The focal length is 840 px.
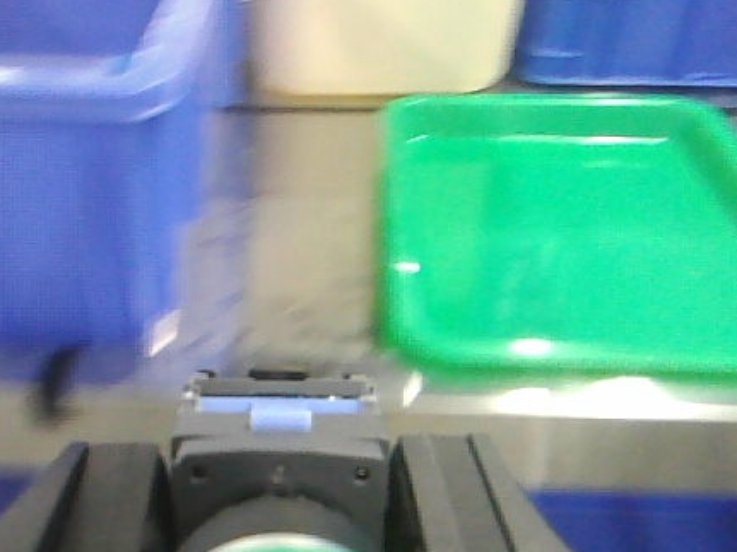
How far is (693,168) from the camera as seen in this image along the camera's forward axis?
2.205 feet

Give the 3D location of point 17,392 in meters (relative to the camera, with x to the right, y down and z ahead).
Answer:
(-0.178, 0.059, 0.415)

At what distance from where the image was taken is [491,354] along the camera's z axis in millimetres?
442

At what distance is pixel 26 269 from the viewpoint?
16.46 inches

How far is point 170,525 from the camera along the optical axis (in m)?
0.114

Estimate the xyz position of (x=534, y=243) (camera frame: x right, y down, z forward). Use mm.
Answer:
(109, -21, 579)

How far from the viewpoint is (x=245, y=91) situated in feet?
2.504

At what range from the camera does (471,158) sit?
67.7 cm

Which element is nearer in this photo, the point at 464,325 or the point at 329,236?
the point at 464,325

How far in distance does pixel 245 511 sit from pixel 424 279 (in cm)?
43.2

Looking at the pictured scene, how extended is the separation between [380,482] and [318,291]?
40.1 cm

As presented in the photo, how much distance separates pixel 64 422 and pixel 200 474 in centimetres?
34.2

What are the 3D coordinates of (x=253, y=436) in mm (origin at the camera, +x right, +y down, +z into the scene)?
(-15, 22, 113)

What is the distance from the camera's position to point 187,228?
54.5 cm

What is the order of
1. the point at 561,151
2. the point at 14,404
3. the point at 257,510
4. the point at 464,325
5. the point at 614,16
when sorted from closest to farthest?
the point at 257,510 → the point at 14,404 → the point at 464,325 → the point at 561,151 → the point at 614,16

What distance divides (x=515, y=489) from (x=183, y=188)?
1.393 ft

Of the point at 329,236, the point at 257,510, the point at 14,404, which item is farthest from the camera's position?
the point at 329,236

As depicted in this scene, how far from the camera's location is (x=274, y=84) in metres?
0.761

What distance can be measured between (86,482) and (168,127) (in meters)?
0.331

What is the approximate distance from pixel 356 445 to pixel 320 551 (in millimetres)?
36

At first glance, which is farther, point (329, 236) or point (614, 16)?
point (614, 16)

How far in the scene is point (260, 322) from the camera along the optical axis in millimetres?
482

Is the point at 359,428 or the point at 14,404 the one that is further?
the point at 14,404
